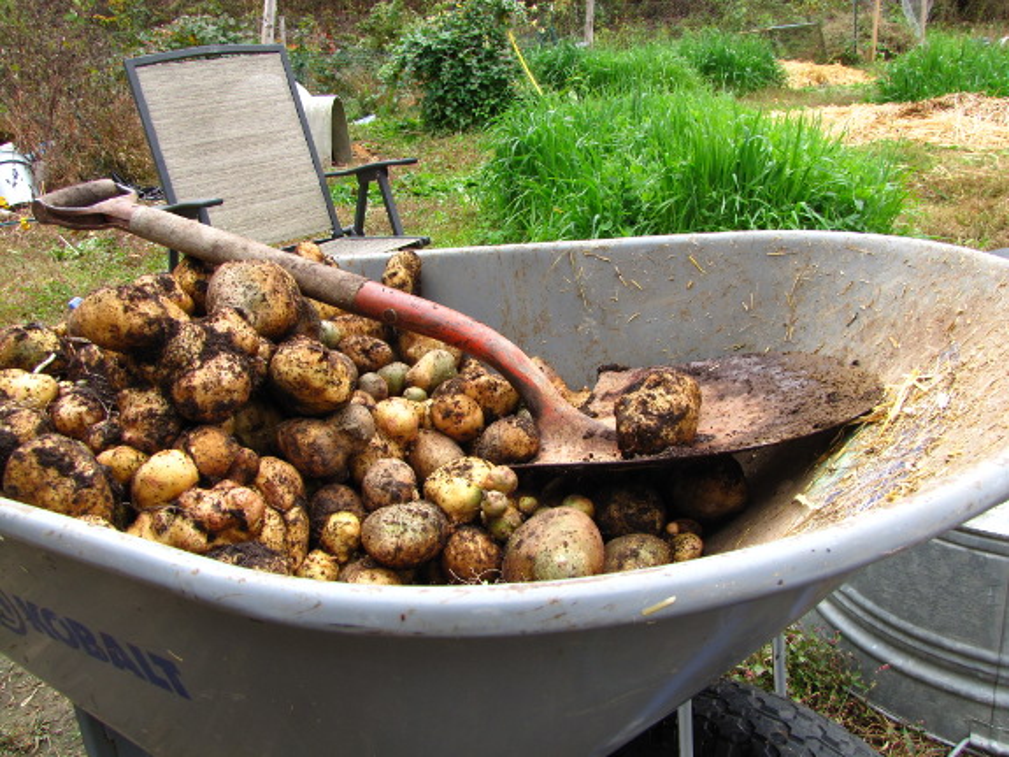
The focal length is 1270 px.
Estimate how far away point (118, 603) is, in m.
1.916
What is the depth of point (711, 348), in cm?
249.8
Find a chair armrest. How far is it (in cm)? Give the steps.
Pixel: (371, 167)
Edges: (327, 174), (416, 158)
Apparent size = sqrt((416 - 327)**2 + (174 - 158)**2) = 90 px
Actual size ~ 26.7 cm
Depth = focal length * actual size / apparent size = 1270 * 26.7 / 90 = 376.8 cm
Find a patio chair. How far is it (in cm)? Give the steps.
Pixel: (251, 148)
Edges: (128, 60), (392, 250)
Apparent size = sqrt((392 - 128)**2 + (250 - 60)**2) = 325 px
Actual size ~ 94.9 cm
Depth = focal length * actual size / apparent size = 1270 * 94.9 / 325 = 370.8 cm
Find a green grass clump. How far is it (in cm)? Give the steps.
Pixel: (676, 173)
Edges: (486, 165), (901, 183)
Apparent size = sqrt((901 - 486)**2 + (183 - 165)**2) = 415 px
Actual size ~ 122.0 cm
Depth = focal length * actual size / apparent size = 1270 * 122.0 / 415 = 373.3 cm
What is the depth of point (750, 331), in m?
2.474
